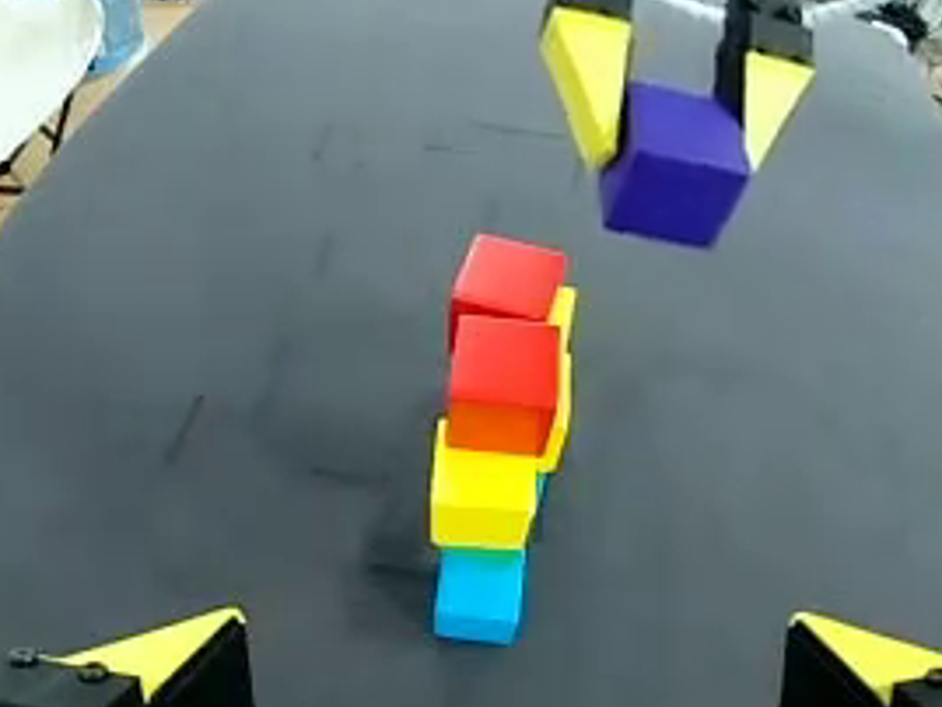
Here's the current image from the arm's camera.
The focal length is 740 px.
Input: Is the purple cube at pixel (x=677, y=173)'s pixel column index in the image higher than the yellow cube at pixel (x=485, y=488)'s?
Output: yes
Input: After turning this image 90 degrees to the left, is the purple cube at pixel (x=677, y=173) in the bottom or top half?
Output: top
